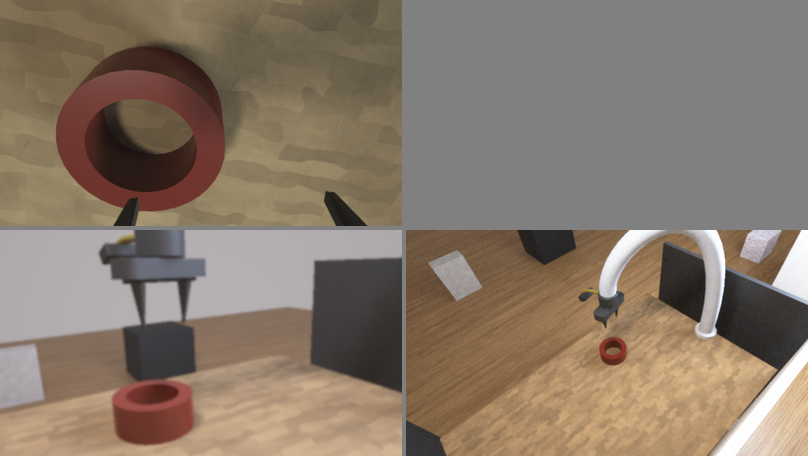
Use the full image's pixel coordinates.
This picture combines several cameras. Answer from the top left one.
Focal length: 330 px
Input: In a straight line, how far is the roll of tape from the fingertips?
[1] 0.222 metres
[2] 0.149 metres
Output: [2]
